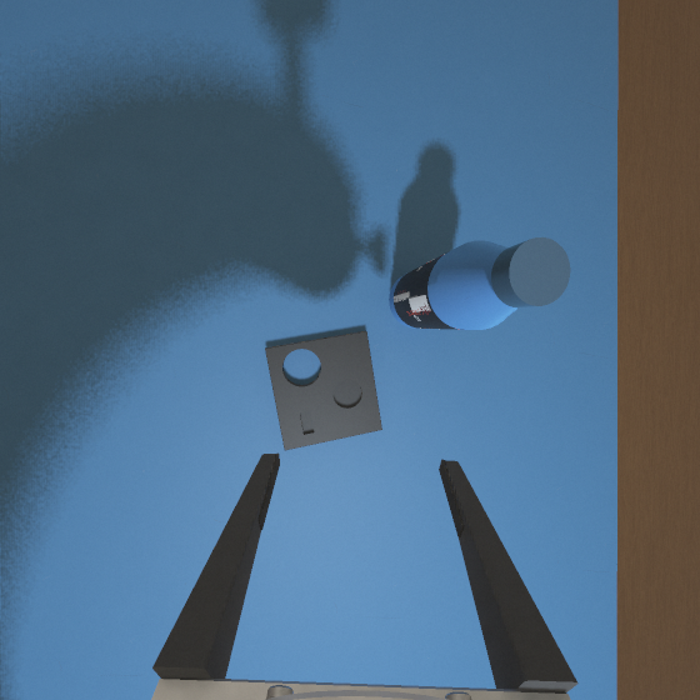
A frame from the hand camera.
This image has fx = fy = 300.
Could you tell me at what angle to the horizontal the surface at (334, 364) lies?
0 degrees.
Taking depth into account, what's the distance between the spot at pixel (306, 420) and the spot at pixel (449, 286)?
17 centimeters.
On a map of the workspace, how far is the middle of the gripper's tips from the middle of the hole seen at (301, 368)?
3 centimeters.
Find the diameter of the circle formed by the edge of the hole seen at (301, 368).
3 centimeters.
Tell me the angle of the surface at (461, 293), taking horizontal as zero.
66 degrees.
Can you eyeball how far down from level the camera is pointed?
81 degrees.
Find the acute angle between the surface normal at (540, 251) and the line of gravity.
0 degrees.
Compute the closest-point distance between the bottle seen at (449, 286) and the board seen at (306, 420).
3 centimeters.
